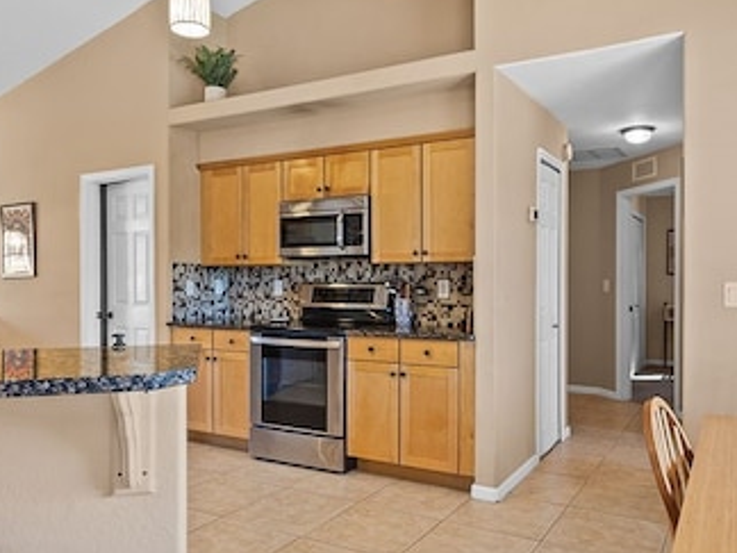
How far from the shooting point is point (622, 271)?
6.42 metres

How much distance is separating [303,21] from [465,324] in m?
2.50

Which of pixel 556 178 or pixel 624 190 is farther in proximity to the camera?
pixel 624 190

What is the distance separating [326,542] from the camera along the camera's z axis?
10.1 feet

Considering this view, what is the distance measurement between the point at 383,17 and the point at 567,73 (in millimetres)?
1426

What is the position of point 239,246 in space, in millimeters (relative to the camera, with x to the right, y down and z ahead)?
(-982, -232, 4897)

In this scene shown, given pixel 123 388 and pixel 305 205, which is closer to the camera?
pixel 123 388

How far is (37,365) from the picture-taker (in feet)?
4.84

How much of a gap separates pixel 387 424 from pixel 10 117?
4.47 metres

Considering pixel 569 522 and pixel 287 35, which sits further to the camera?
pixel 287 35

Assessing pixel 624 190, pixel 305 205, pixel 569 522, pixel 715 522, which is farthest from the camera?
pixel 624 190

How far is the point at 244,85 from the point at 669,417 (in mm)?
4030

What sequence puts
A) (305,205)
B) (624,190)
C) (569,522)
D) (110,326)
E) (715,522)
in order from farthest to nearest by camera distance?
(624,190)
(110,326)
(305,205)
(569,522)
(715,522)

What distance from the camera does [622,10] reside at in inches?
127

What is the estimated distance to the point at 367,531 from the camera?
10.6 ft

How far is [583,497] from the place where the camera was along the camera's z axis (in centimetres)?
364

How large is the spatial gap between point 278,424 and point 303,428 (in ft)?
0.70

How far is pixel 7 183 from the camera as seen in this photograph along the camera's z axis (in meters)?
5.81

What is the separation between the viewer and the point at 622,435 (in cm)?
492

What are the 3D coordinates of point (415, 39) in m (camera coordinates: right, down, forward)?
(0.32, -1.60, 4.24)

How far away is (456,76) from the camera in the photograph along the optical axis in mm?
3695

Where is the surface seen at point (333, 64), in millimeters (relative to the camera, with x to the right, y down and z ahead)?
(-252, -1527, 4545)

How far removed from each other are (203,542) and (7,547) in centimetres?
172
